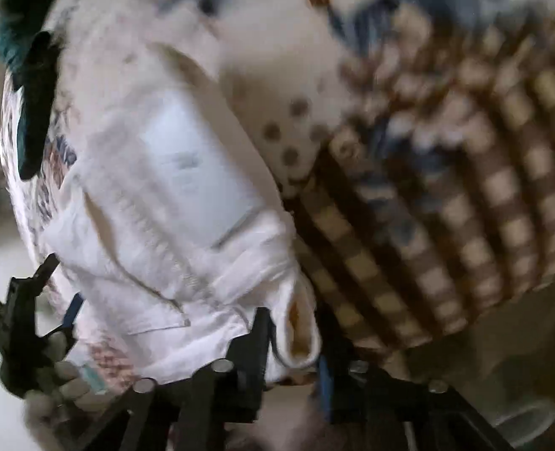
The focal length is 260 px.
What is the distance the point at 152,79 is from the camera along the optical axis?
113mm

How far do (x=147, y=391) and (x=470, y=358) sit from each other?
671mm

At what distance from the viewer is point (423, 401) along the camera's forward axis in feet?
0.176

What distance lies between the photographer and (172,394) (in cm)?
6.5

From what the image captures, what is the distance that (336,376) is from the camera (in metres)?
0.074

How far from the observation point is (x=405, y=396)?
2.27 inches

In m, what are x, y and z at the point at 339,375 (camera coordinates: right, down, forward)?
(0.020, 0.049, 0.075)

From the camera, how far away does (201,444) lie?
0.043 meters

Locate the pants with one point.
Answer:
[175, 216]

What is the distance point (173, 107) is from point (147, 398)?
0.124 meters

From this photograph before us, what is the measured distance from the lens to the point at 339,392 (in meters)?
0.068

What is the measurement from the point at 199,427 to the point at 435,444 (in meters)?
0.061

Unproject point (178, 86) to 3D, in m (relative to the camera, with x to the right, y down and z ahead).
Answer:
(-0.049, -0.070, 0.110)

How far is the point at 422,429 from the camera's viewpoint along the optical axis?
0.158 ft

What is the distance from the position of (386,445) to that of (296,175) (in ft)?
0.578
